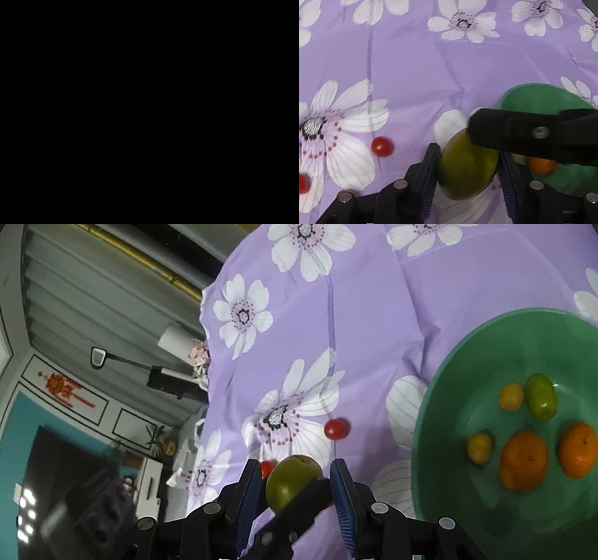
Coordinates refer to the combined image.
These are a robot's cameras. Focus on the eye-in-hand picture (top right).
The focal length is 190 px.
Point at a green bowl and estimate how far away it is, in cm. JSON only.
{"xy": [532, 97], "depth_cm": 28.5}
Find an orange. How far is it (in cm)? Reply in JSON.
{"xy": [543, 166], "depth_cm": 22.3}
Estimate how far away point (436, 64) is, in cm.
37.6
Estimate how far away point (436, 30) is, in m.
0.517
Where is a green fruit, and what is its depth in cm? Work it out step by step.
Pixel: (467, 177)
Edge pixels: (441, 153), (488, 185)
Size in the image = sqrt((488 - 441)**2 + (185 - 153)**2) = 57 px
Physical size ~ 3.2 cm
Distance = focal length * physical size / size in the image = 190 * 3.2 / 57 = 10.7 cm
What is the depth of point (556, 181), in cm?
23.5
